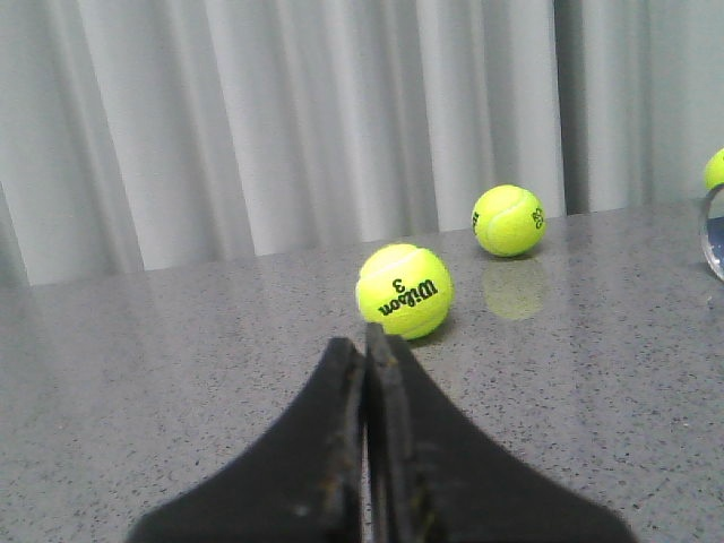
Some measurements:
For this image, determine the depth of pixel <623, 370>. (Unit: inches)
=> 12.5 in
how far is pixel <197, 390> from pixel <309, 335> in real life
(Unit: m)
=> 0.094 m
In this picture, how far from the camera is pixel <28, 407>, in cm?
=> 38.9 cm
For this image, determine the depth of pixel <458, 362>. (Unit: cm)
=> 35.3 cm
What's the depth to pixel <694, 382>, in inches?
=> 11.6 in
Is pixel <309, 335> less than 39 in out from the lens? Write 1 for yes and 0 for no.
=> 1
